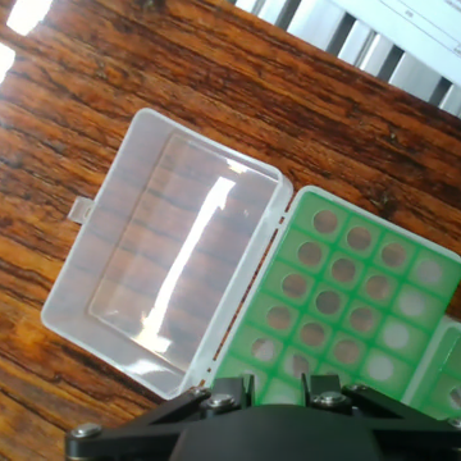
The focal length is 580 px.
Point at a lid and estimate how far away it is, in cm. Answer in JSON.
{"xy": [182, 219], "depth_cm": 40.4}
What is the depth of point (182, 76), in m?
0.40
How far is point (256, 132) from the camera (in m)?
0.41
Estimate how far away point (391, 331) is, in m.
0.27
